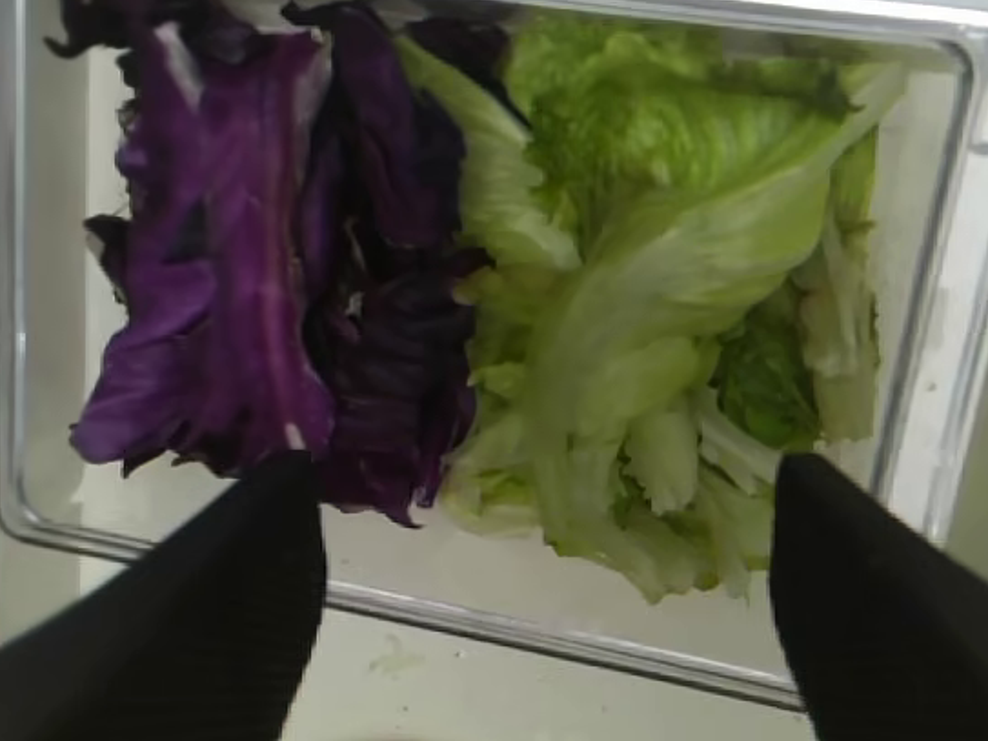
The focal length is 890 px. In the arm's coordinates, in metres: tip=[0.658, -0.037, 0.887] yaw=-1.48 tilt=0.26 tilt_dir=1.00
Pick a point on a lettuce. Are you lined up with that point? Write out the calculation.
Lettuce: pixel (663, 295)
Spot straight below the gripper: (610, 375)
Gap right in the picture ≈ 0.010 m
Gap up in the picture ≈ 0.017 m
Picture right, in the arm's axes = (cos(yaw), sin(yaw)) = (cos(-1.48), sin(-1.48)) = (0.091, -0.996)
Picture up, in the arm's axes = (-sin(yaw), cos(yaw)) = (0.996, 0.091)
Move = gap right × picture right + gap up × picture up = 0.010 × (0.091, -0.996) + 0.017 × (0.996, 0.091) = (0.018, -0.008) m
New position = tip + move = (0.658, -0.037) + (0.018, -0.008) = (0.676, -0.045) m
Length of the move = √(0.018² + (-0.008)²) = 0.01970 m
Lined up (within 0.02 m)? 0.01970 < 0.02, so yes
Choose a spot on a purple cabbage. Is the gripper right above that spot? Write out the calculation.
Purple cabbage: pixel (255, 257)
Spot straight below the gripper: (610, 375)
Gap right in the picture ≈ -0.081 m
Gap up in the picture ≈ 0.019 m
Picture right, in the arm's axes = (cos(yaw), sin(yaw)) = (cos(-1.48), sin(-1.48)) = (0.091, -0.996)
Picture up, in the arm's axes = (-sin(yaw), cos(yaw)) = (0.996, 0.091)
Move = gap right × picture right + gap up × picture up = -0.081 × (0.091, -0.996) + 0.019 × (0.996, 0.091) = (0.012, 0.082) m
New position = tip + move = (0.658, -0.037) + (0.012, 0.082) = (0.670, 0.045) m
Length of the move = √(0.012² + 0.082²) = 0.083 m
Lined up (within 0.02 m)? 0.083 ≥ 0.02, so no
